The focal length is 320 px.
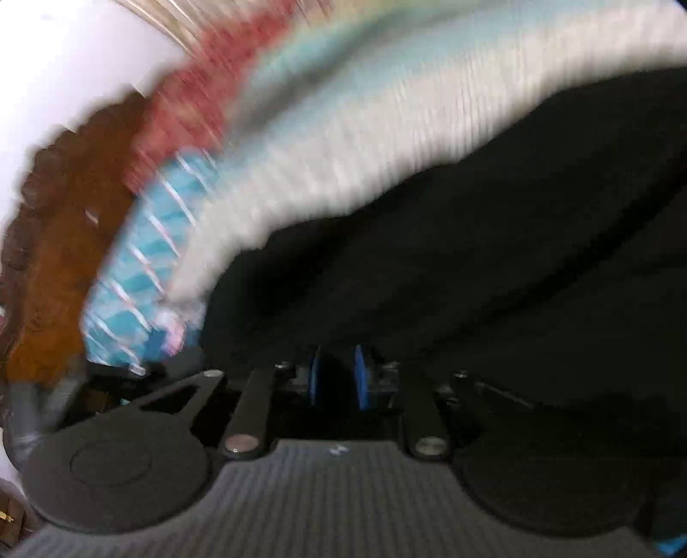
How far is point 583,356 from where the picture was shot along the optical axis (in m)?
0.090

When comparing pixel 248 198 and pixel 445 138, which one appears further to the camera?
pixel 248 198

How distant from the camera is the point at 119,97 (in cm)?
86.7

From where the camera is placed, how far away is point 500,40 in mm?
212

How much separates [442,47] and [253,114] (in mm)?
515

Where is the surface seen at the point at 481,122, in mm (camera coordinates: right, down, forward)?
(100, -105, 187)

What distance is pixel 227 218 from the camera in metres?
0.435

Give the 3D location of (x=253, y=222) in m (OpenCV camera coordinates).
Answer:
(-0.093, -0.059, 0.350)

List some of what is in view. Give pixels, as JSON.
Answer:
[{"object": "pants", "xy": [494, 258]}]

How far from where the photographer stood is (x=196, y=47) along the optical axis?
0.843 m

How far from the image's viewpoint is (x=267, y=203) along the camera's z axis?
0.353 m

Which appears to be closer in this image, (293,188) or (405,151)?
(405,151)

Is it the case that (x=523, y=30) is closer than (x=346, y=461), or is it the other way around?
(x=346, y=461)

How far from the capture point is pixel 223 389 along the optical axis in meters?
0.081

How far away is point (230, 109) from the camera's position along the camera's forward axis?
71.3 centimetres

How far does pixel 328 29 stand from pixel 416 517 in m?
0.666

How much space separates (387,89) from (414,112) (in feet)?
0.256

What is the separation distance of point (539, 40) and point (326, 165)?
0.238 m
